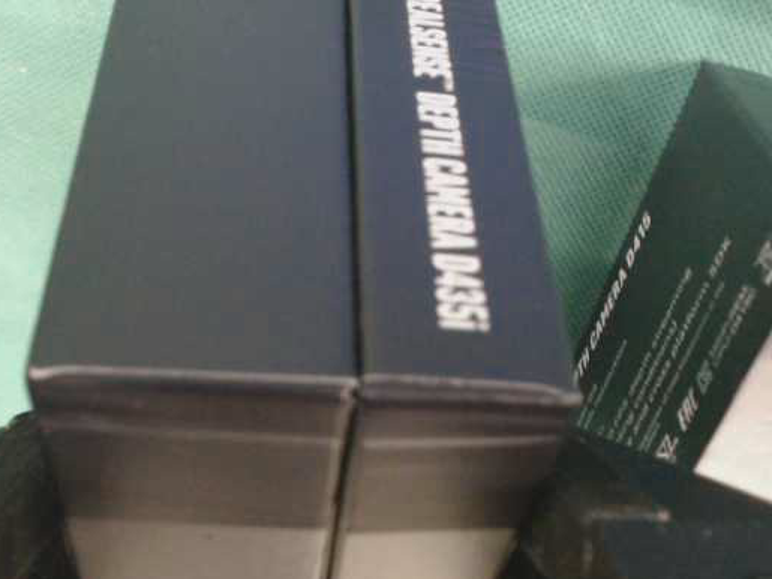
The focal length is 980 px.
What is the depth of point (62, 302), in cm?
9.3
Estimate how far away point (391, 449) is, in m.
0.097
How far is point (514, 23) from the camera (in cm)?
19.6
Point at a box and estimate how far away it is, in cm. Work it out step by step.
Location: (270, 344)
Endpoints: (35, 344), (567, 344)
Apparent span = 567 - 35 = 532 px
True span: about 5.1 cm
Depth = focal length * true span / apparent span = 980 * 5.1 / 532 = 9.4 cm
